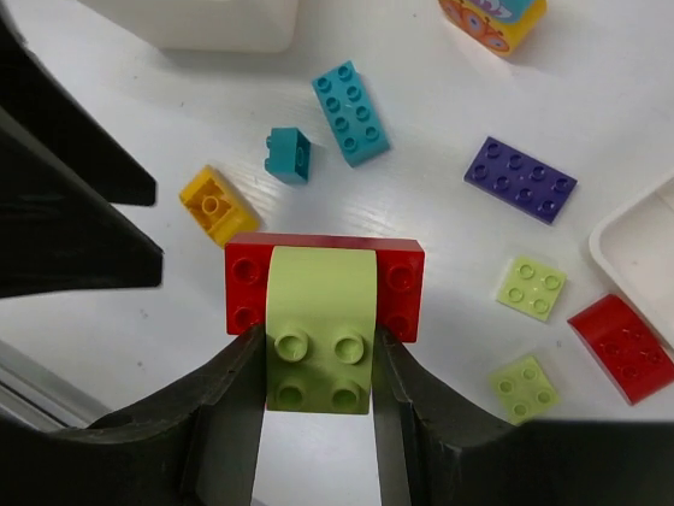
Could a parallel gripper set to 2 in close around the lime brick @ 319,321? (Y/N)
Y

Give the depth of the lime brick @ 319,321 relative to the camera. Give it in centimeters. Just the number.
13.3

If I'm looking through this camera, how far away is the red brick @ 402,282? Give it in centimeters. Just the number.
14.9

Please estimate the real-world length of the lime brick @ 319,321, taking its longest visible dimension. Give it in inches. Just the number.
1.9

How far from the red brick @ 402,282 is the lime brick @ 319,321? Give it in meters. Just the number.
0.032

